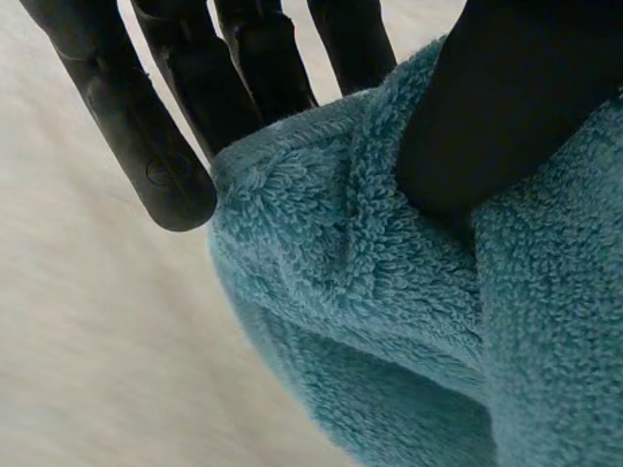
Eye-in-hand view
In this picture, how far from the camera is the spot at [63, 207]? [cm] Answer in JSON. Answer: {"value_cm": 64.0}
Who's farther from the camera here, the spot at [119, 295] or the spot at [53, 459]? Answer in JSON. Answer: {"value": "spot at [119, 295]"}
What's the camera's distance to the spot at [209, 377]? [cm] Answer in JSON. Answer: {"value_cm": 59.0}
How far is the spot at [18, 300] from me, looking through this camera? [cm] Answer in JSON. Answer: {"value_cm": 58.4}
